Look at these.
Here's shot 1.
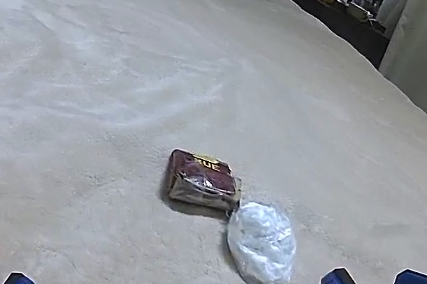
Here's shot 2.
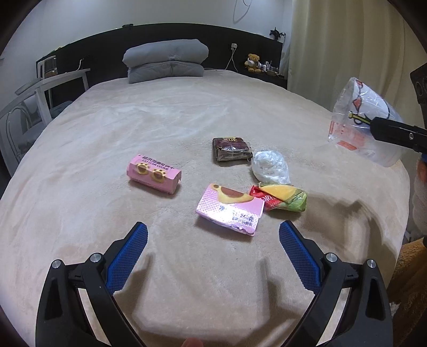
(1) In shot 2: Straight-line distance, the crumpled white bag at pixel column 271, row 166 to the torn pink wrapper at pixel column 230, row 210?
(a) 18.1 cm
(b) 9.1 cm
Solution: b
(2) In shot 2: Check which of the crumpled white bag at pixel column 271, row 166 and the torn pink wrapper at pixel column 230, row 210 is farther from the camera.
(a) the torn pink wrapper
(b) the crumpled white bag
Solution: b
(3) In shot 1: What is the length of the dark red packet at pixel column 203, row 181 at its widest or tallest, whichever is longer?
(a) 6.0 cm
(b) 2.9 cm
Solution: a
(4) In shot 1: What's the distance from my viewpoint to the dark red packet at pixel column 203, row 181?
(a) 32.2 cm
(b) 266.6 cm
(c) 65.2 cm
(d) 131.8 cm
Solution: a
